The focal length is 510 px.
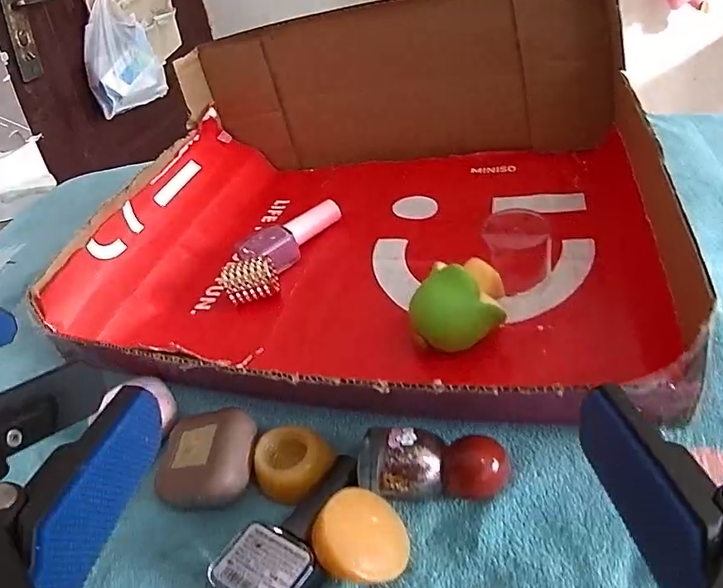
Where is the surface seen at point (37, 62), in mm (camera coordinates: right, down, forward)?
(-689, -467, 827)

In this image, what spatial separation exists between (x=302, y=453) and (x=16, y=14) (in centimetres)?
106.7

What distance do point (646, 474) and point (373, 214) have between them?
0.305 metres

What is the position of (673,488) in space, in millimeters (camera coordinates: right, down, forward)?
(52, 34, 69)

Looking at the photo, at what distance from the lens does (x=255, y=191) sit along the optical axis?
0.436 metres

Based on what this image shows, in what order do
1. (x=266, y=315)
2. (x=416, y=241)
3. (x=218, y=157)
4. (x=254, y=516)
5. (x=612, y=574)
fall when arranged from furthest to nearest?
(x=218, y=157), (x=416, y=241), (x=266, y=315), (x=254, y=516), (x=612, y=574)

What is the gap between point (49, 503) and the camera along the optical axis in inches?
2.64

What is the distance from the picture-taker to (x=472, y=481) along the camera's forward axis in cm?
17.8

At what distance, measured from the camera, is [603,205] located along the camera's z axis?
0.308 metres

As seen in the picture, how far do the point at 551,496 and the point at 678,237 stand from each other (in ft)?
0.387

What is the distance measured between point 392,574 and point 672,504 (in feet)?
0.388

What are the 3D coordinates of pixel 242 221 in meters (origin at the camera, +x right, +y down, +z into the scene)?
(-0.098, -0.058, 0.405)

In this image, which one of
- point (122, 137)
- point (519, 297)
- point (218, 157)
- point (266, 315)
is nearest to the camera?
point (519, 297)

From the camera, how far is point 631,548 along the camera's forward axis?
152mm

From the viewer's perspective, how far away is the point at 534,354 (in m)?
0.235

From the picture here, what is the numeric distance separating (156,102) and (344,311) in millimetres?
1195

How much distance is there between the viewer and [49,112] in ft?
2.894

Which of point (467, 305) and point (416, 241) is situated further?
point (416, 241)

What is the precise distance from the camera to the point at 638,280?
0.777 feet

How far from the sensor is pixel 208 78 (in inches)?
16.77

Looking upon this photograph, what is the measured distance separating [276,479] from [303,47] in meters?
0.333

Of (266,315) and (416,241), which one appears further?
(416,241)
